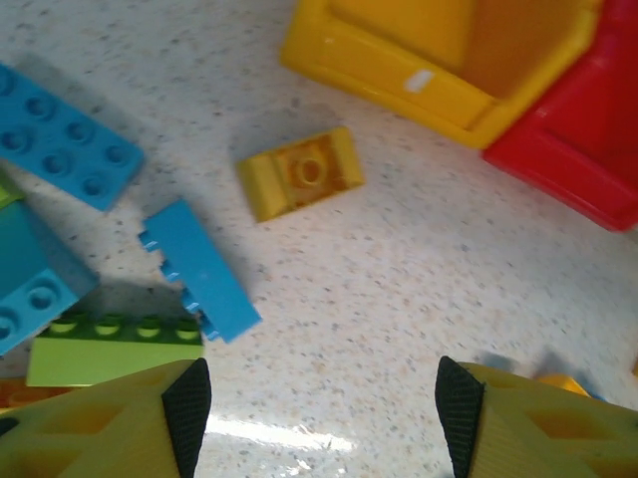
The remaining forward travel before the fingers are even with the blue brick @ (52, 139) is 86 millimetres.
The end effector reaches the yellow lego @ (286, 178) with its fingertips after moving 19 millimetres to the left, 14 millimetres up and 111 millimetres forward.
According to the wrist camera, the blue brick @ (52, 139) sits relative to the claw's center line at 38 millimetres up.
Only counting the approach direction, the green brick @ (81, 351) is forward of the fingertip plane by 46 millimetres.
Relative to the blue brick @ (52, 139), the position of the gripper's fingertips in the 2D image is lower.
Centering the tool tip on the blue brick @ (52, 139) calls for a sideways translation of 110 millimetres to the left.
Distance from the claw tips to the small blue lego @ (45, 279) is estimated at 114 millimetres.
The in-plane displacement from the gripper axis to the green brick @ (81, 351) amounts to 96 millimetres to the left and 36 millimetres down.
